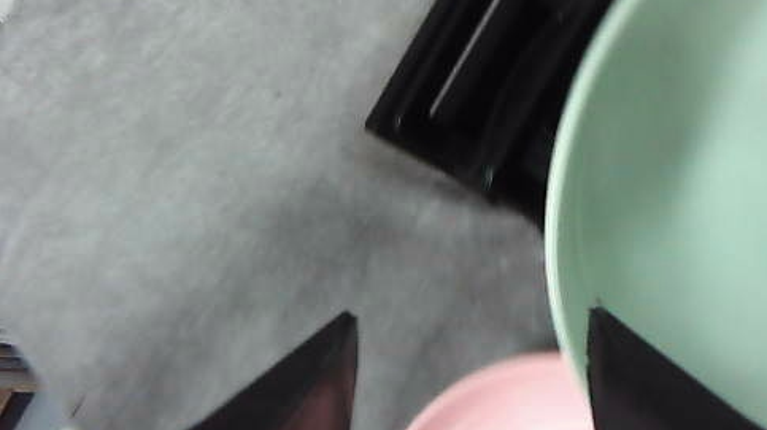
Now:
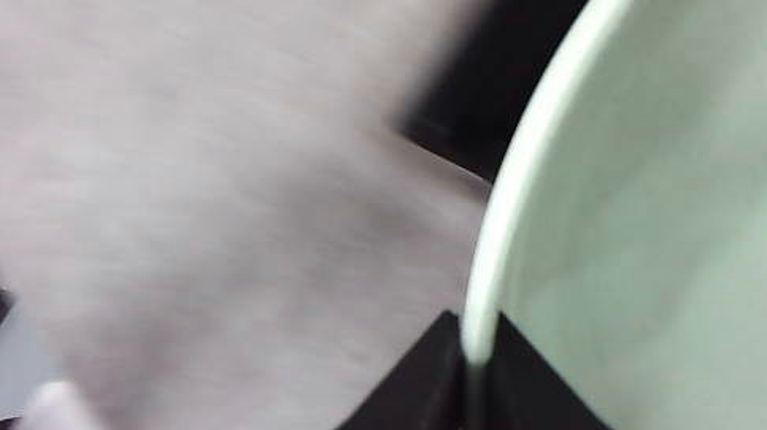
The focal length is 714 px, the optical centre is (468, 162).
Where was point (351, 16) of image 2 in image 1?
[327, 53]
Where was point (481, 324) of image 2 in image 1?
moved
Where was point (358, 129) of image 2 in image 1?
[338, 152]
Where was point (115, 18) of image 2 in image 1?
[111, 83]
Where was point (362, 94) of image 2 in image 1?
[341, 120]
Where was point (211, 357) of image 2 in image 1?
[209, 385]
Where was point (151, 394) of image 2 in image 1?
[152, 429]
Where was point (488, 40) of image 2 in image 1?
[443, 37]
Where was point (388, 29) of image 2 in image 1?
[361, 60]
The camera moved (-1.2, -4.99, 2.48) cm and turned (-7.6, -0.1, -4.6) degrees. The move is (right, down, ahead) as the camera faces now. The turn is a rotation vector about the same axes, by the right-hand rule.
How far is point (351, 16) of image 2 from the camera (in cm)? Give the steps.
Match in image 1: (327, 53)
Lens distortion: small
With the camera's turn undone = (327, 53) rotated by (7.6, 0.1, 4.6) degrees = (337, -58)
Shift in y = -58 - 16 = -74 px
Pixels from centre = -58 - 162 = -220 px
Depth = (focal length × move down - pixels from centre × move ahead) / shift = (714 × (-4.99) - (-220) × 2.48) / (-74) = (-3562.86 - (-545.6)) / (-74) = -3017.26 / (-74) = 40.8 cm
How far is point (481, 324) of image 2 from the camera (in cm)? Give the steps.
Match in image 1: it moved, so can't triangulate
Depth by eye ≈ 10.3 cm
